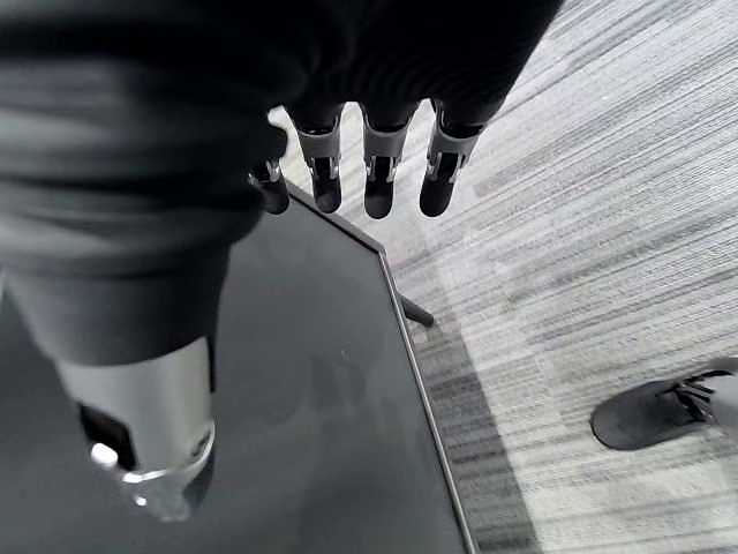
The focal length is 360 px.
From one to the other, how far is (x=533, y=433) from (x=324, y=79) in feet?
1.823

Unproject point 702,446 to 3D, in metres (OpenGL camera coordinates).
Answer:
(0.405, -0.174, -0.419)

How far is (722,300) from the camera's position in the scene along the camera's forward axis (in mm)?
434

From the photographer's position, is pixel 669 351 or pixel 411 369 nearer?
pixel 411 369

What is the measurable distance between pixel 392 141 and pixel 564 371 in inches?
18.81

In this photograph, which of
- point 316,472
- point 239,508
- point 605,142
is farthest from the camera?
point 605,142

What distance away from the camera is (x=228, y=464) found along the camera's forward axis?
0.508ft

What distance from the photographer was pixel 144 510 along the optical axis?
122 mm

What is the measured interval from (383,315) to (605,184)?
41.2cm

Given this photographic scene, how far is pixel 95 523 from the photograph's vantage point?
0.110 metres

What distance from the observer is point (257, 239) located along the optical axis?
0.238 meters

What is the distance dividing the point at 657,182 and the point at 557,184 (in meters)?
0.120

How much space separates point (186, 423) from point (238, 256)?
0.516 ft

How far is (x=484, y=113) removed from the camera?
0.347ft

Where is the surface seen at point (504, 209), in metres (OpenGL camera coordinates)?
(0.249, 0.137, -0.594)

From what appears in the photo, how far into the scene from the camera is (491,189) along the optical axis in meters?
0.613

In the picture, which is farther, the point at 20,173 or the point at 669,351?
the point at 669,351

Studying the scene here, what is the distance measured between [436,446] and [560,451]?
259mm

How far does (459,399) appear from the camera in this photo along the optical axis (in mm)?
568

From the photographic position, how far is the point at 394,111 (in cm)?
12.2

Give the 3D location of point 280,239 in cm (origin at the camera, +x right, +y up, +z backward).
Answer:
(-5.0, 4.0, -26.3)

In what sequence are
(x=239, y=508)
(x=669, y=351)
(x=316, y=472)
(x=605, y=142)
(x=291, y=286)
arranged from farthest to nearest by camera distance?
(x=605, y=142) > (x=669, y=351) > (x=291, y=286) > (x=316, y=472) > (x=239, y=508)

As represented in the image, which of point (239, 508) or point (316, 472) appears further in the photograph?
point (316, 472)
